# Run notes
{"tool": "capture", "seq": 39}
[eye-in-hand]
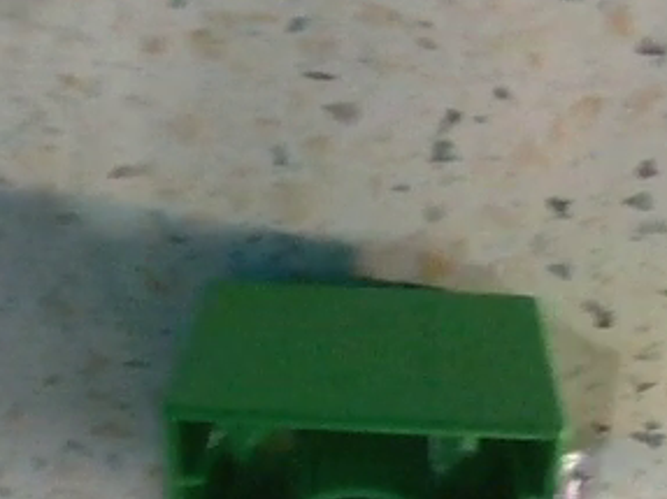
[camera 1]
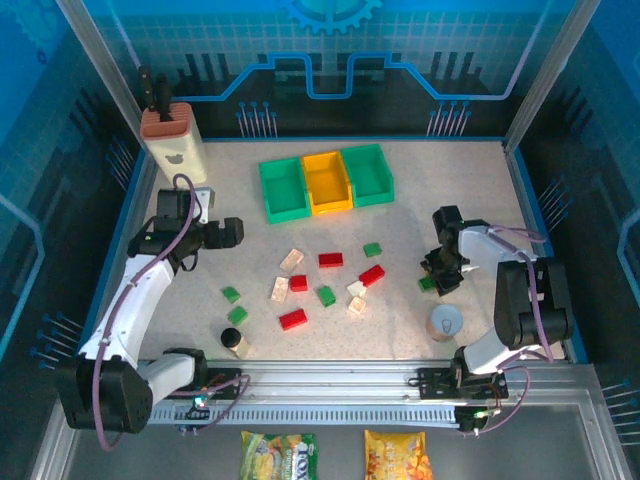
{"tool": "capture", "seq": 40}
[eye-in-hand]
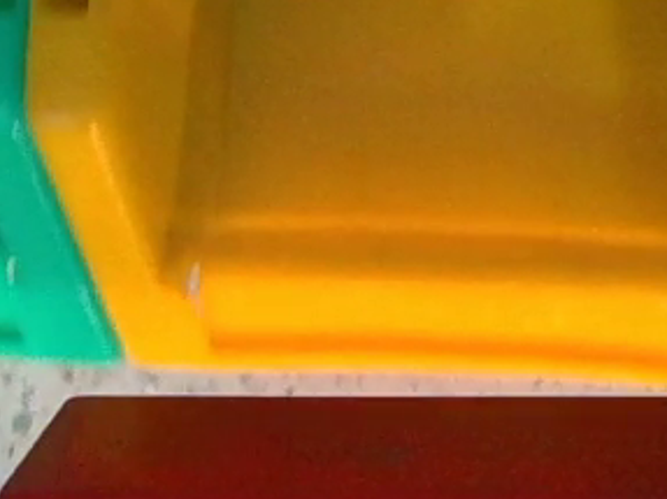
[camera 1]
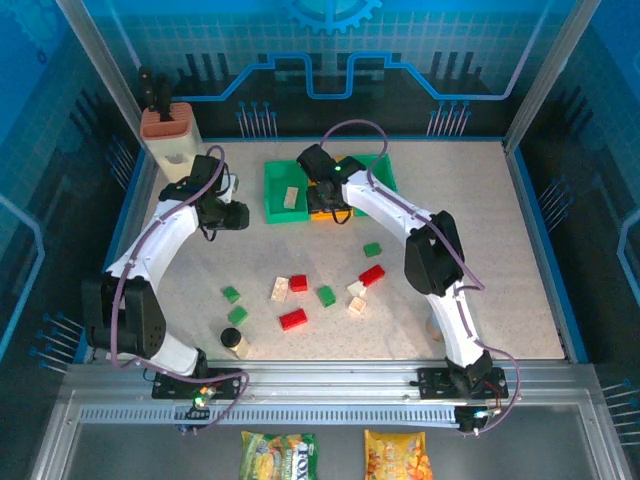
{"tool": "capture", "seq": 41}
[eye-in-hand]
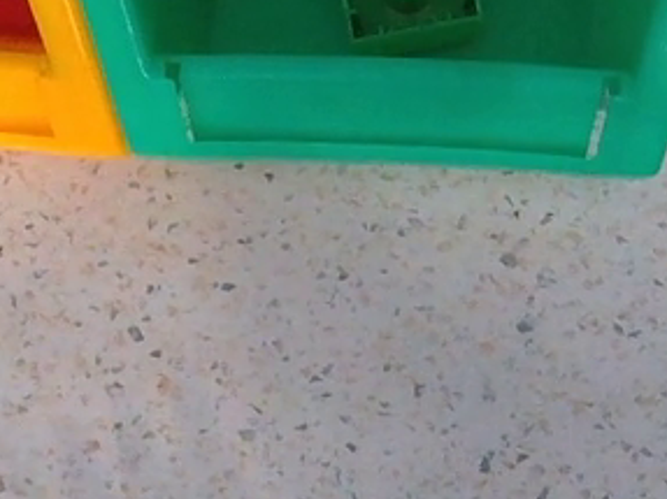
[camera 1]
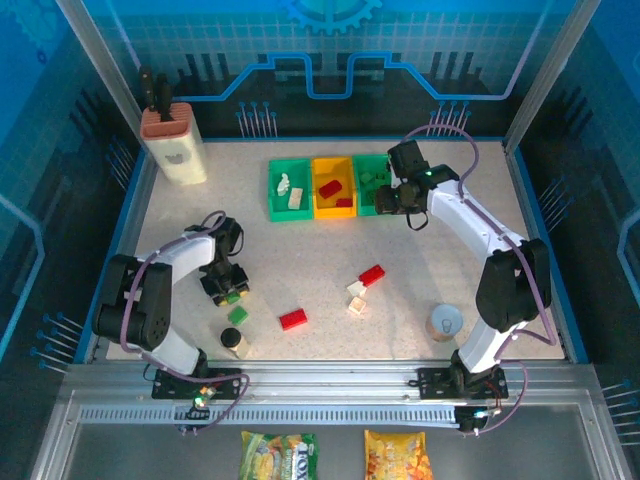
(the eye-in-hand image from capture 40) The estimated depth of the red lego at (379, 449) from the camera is 85 mm.
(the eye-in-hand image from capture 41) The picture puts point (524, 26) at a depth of 226 mm.
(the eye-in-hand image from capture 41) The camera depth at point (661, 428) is 227 mm.
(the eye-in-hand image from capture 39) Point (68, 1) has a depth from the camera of 79 mm.
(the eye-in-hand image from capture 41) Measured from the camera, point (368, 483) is 238 mm away.
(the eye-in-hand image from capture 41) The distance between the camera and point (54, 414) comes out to 251 mm.
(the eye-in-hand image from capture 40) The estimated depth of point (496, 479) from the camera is 80 mm.
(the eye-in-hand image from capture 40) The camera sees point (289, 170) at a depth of 185 mm.
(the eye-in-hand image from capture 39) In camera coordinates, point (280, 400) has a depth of 70 mm.
